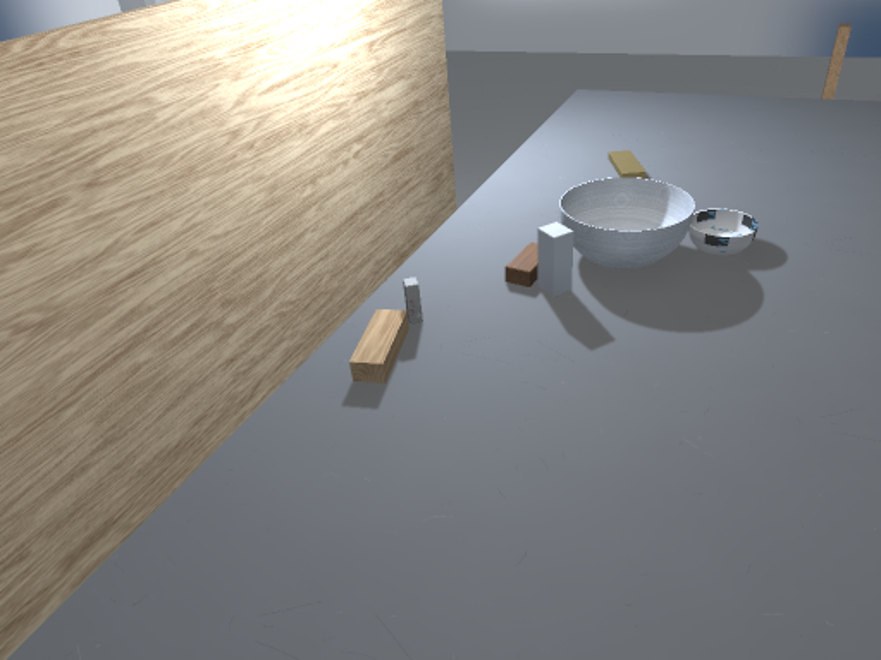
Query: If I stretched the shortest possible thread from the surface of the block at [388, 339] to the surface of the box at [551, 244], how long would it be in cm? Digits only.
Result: 17.5
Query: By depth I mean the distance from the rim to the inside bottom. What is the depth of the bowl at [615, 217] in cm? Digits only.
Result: 7.2
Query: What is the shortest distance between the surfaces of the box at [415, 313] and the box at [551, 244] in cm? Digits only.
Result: 15.3
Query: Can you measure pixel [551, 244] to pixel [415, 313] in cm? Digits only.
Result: 17.7
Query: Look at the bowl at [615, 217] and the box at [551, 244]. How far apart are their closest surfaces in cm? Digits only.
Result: 2.5
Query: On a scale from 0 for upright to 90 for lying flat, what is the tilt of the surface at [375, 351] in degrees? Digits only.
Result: 89
